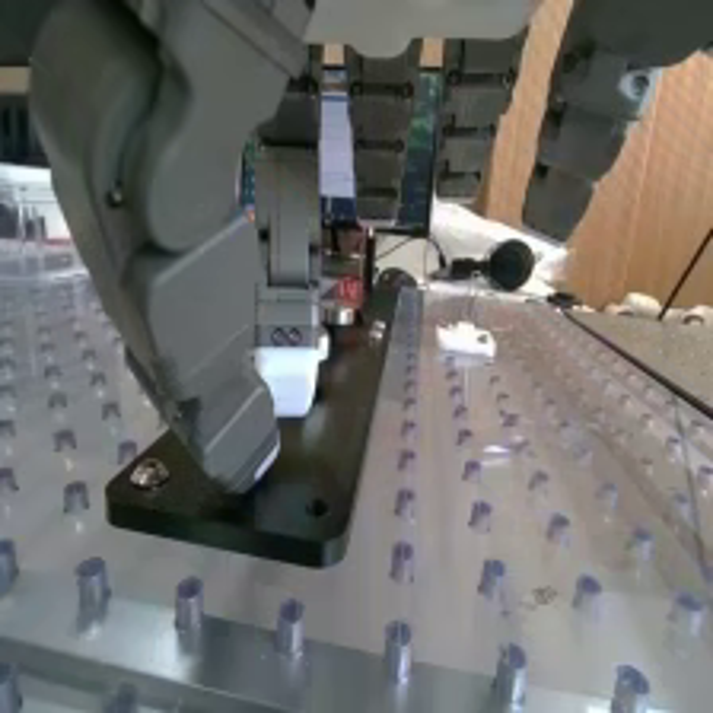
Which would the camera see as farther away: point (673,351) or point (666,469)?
Point (673,351), I'd say.

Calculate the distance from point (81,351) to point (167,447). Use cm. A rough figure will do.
Best guess: 13 cm.

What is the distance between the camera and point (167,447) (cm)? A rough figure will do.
Somewhere near 14 cm.

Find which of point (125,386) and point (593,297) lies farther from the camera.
I think point (593,297).

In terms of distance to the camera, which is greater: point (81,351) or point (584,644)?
Point (81,351), it's more distant.

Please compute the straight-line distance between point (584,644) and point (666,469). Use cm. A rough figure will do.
11 cm or so.

